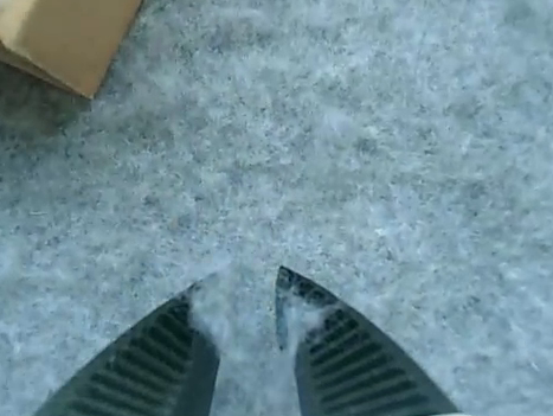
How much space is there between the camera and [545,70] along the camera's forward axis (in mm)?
132

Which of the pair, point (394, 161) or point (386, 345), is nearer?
point (386, 345)

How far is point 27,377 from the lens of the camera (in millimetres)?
139

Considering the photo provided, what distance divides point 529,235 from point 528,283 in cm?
1.1

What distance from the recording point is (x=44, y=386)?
13.9 centimetres

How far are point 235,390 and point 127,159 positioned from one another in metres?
0.066

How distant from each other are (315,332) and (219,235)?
37 mm

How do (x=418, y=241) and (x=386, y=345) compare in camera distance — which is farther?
(x=418, y=241)

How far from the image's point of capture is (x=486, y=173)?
13.2cm

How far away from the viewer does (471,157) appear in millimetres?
133

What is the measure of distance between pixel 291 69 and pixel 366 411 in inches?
3.30

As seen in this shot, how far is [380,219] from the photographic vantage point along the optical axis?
5.26 inches

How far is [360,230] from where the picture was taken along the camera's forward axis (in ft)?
0.439

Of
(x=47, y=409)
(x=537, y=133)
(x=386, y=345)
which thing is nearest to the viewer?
(x=47, y=409)

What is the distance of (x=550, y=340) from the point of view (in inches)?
5.05

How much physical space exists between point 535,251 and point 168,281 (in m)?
0.090

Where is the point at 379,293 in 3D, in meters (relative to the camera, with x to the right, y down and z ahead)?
(0.025, 0.021, 0.133)

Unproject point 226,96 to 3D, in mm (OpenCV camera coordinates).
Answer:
(-13, -29, 139)

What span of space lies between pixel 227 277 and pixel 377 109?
57mm

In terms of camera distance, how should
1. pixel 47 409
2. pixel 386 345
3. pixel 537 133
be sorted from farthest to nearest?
pixel 537 133 → pixel 386 345 → pixel 47 409

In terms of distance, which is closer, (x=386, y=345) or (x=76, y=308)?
(x=386, y=345)

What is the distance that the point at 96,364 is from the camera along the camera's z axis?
0.096 meters

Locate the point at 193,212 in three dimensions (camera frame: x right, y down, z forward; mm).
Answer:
(-22, 1, 138)
